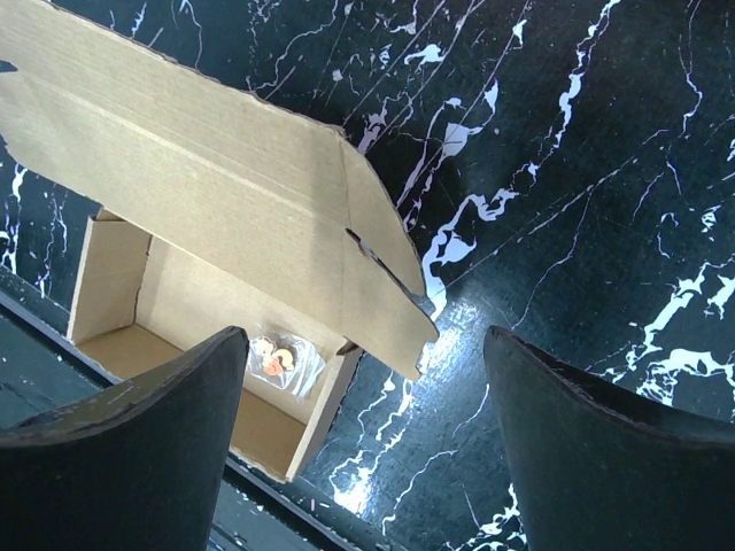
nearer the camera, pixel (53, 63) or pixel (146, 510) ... Pixel (146, 510).
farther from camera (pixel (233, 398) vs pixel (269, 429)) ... Pixel (269, 429).
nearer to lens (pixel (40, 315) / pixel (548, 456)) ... Pixel (548, 456).
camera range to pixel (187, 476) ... 9.9 cm.
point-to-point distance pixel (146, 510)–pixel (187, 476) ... 1.8 cm.
